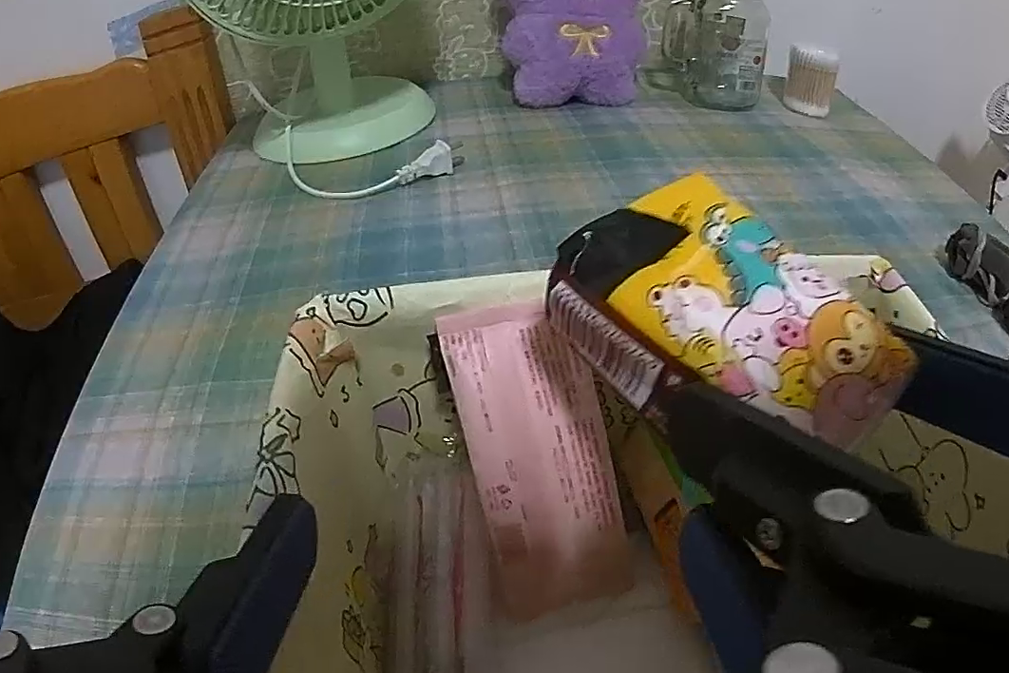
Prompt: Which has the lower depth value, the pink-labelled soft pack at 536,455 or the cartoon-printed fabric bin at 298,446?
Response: cartoon-printed fabric bin

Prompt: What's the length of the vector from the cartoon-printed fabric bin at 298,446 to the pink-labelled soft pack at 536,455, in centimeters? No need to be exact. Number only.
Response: 6

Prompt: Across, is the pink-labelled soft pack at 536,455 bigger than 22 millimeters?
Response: yes

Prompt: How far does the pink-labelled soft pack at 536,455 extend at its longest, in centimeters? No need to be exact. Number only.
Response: 9

